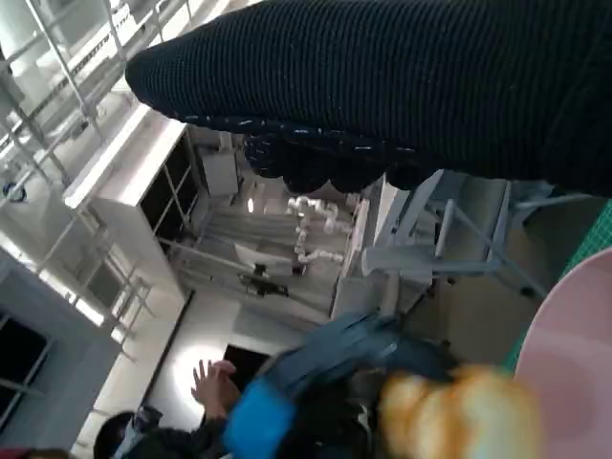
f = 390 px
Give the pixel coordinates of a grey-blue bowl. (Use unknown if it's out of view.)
unknown
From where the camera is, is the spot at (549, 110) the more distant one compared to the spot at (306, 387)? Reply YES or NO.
NO
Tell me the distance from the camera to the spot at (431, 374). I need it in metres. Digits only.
0.170
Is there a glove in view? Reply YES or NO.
YES
